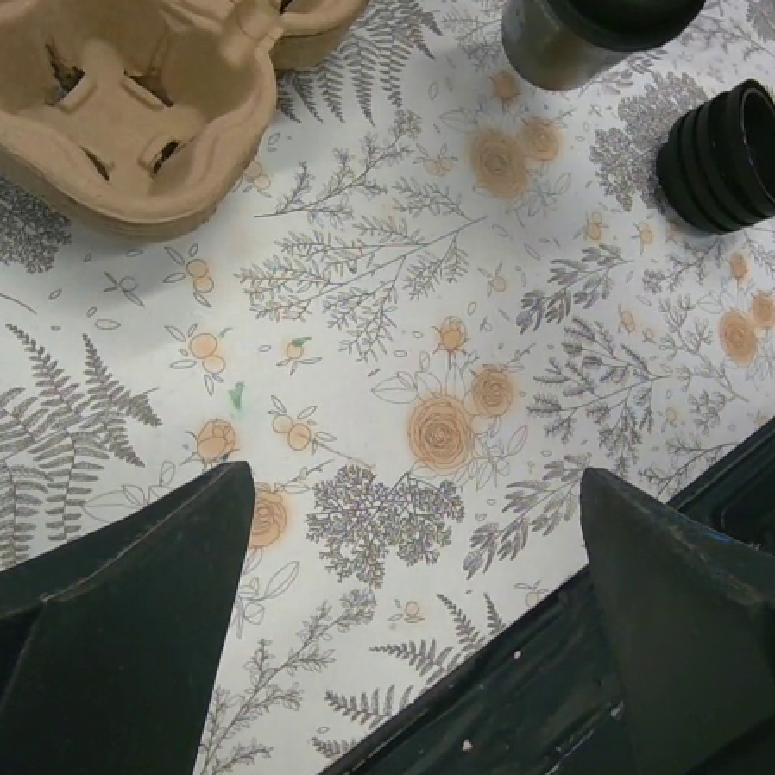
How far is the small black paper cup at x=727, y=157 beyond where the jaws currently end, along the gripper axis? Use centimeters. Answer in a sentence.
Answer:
Along the tool axis, the small black paper cup at x=727, y=157 sits beyond the tool tip by 31 cm.
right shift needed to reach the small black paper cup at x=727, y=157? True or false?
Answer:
true
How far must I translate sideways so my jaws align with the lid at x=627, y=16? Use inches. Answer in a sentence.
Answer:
The off-center distance of the lid at x=627, y=16 from the gripper centerline is 4 in to the right.
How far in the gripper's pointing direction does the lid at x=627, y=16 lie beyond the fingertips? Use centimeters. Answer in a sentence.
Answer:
The approach depth from the fingertips to the lid at x=627, y=16 is about 26 cm.
